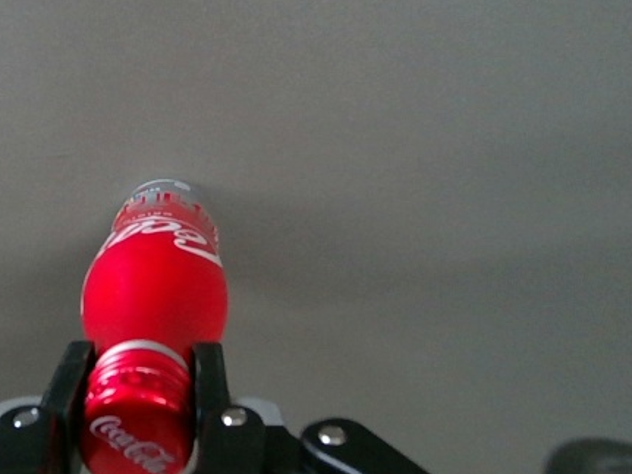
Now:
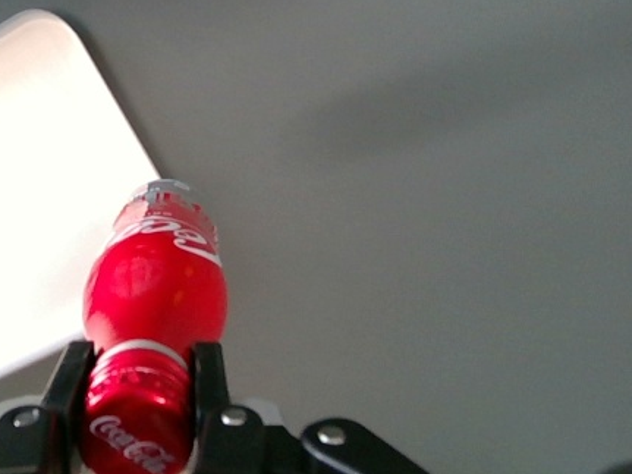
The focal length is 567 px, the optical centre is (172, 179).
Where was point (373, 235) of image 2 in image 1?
[69, 175]
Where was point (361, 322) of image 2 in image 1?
[24, 317]
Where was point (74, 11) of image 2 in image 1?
out of view
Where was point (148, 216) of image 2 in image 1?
moved
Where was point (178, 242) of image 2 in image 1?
moved
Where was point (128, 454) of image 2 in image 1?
moved
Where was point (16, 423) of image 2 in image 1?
on the gripper
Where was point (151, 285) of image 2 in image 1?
moved
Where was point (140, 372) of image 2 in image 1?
moved
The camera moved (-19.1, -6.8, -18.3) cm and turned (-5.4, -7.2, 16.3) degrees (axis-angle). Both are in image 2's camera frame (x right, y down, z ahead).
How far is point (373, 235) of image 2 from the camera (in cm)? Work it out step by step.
Same point in image 1: (69, 175)
Lens distortion: small
Without the rotation = (69, 175) rotated by (5.4, 7.2, -16.3) degrees = (136, 141)
Parallax in x = 136 − 373 = -237 px
Pixels from centre = 136 − 172 = -36 px
Depth = (focal length × move right − pixels from centre × move ahead) / parallax = (567 × (-19.1) − (-36) × (-18.3)) / (-237) = (-10829.7 − 658.8) / (-237) = -11488.5 / (-237) = 48.5 cm
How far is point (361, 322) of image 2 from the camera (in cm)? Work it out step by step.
Same point in image 1: (24, 317)
Lens distortion: small
Without the rotation = (24, 317) rotated by (5.4, 7.2, -16.3) degrees = (135, 284)
Parallax in x = 135 − 361 = -226 px
Pixels from centre = 135 − 172 = -37 px
Depth = (focal length × move right − pixels from centre × move ahead) / parallax = (567 × (-19.1) − (-37) × (-18.3)) / (-226) = (-10829.7 − 677.1) / (-226) = -11506.8 / (-226) = 50.9 cm
